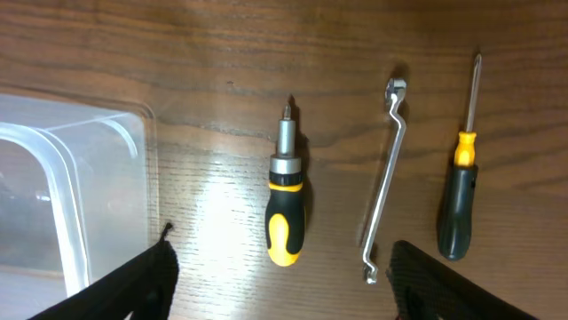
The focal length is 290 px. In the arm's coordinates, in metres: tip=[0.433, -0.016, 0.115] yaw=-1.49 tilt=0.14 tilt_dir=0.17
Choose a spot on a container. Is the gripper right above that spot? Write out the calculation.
Container: pixel (54, 189)
Where the gripper would land: (284, 164)
Error right in the picture ≈ -0.098 m
Error up in the picture ≈ 0.012 m, after correcting for the viewing angle (in raw pixels, the point is below the landing spot)
Picture right, in the arm's axes = (cos(yaw), sin(yaw)) = (cos(-1.49), sin(-1.49)) = (0.081, -0.997)
Picture up, in the arm's axes = (-sin(yaw), cos(yaw)) = (0.997, 0.081)
Move = error right · picture right + error up · picture up = -0.098 · (0.081, -0.997) + 0.012 · (0.997, 0.081) = (0.004, 0.099) m
Target = tip + move = (0.433, -0.016) + (0.004, 0.099) = (0.437, 0.083) m
Length of the move = √(0.004² + 0.099²) = 0.099 m
Lined up (within 0.02 m)? 0.099 ≥ 0.02, so no
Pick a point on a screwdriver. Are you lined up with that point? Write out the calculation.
Screwdriver: pixel (285, 217)
Where the gripper would land: (284, 164)
Error right in the picture ≈ 0.002 m
Error up in the picture ≈ -0.037 m
Picture right, in the arm's axes = (cos(yaw), sin(yaw)) = (cos(-1.49), sin(-1.49)) = (0.081, -0.997)
Picture up, in the arm's axes = (-sin(yaw), cos(yaw)) = (0.997, 0.081)
Move = error right · picture right + error up · picture up = 0.002 · (0.081, -0.997) + (-0.037) · (0.997, 0.081) = (-0.037, -0.005) m
Target = tip + move = (0.433, -0.016) + (-0.037, -0.005) = (0.396, -0.021) m
Length of the move = √((-0.037)² + (-0.005)²) = 0.037 m
Lined up (within 0.02 m)? 0.037 ≥ 0.02, so no
